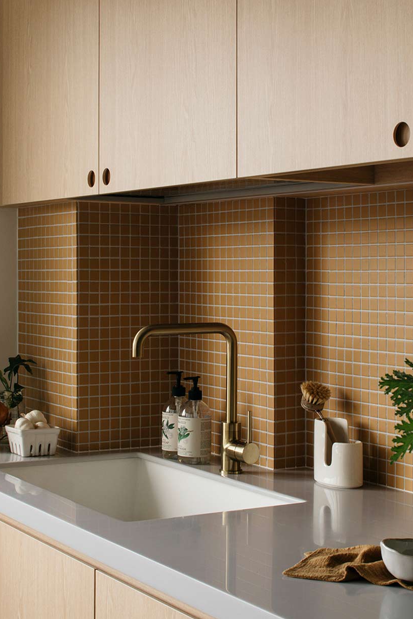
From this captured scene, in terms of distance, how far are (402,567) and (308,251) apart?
1091 millimetres

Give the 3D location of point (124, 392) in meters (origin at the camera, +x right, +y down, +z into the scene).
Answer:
(-0.23, 0.23, 2.64)

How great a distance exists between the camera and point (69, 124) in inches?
94.2

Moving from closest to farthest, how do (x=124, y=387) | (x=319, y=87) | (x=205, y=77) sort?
(x=319, y=87) < (x=205, y=77) < (x=124, y=387)

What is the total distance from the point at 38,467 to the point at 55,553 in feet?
1.99

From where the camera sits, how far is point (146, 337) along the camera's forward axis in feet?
7.00

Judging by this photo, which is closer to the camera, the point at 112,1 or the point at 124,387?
the point at 112,1

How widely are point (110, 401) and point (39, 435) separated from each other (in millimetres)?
227

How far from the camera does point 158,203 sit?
257 centimetres

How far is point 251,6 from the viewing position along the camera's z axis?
5.83 feet

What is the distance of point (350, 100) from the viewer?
156 cm

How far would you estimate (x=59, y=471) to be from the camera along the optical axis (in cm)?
244

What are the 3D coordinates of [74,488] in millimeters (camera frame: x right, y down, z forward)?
(-348, 472, 2453)

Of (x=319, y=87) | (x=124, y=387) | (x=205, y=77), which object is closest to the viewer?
(x=319, y=87)

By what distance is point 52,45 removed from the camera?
8.08 feet

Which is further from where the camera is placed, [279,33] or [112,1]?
[112,1]

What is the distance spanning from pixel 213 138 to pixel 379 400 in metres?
0.70

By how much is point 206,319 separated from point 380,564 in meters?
1.24

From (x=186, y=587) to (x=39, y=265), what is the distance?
5.04 feet

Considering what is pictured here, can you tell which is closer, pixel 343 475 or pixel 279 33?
pixel 279 33

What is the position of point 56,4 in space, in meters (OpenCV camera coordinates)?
(-0.39, -0.79, 2.44)

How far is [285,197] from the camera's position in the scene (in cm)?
228

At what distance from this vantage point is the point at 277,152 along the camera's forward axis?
1715 mm
